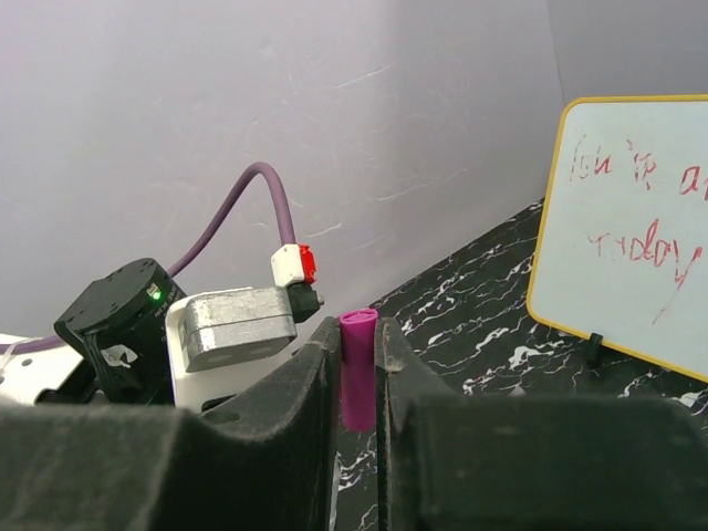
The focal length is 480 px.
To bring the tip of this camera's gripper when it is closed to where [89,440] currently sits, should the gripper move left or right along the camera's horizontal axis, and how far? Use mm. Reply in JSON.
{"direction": "left", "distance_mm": 20}

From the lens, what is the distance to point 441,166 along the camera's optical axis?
785mm

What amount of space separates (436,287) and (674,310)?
1.168ft

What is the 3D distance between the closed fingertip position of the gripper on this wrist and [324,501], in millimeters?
57

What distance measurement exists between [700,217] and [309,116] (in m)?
0.49

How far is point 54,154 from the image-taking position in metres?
0.60

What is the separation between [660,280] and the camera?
486mm

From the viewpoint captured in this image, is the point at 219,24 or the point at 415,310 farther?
the point at 415,310

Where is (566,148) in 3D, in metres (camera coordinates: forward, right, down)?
(0.562, 0.257, -0.141)

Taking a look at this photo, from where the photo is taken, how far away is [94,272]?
0.68m

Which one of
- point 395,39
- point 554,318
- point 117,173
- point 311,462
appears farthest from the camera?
point 395,39

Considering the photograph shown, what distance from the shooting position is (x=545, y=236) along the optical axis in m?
0.59

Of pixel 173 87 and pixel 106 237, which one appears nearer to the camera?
pixel 173 87

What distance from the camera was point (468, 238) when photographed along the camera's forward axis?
0.83m

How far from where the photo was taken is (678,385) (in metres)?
0.49

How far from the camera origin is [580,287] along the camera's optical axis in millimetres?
556

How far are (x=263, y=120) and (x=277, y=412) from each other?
0.64 m

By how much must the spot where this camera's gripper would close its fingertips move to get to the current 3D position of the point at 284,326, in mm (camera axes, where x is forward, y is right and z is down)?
(56, -31, 7)

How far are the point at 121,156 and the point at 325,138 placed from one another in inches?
10.63

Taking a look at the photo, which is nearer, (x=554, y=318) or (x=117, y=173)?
(x=554, y=318)

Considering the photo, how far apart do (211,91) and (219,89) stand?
0.01 meters

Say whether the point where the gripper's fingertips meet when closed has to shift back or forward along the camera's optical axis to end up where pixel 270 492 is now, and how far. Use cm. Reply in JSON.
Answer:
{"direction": "back", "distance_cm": 9.4}

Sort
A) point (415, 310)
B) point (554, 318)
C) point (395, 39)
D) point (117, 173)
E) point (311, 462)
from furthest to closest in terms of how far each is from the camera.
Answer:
point (415, 310) → point (395, 39) → point (117, 173) → point (554, 318) → point (311, 462)

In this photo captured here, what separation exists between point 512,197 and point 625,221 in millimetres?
345

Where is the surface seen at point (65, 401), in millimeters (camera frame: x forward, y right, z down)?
(329, -192, 91)

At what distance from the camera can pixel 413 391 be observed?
8.6 cm

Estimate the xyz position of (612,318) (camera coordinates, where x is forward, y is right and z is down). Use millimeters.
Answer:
(527, 295, 60)
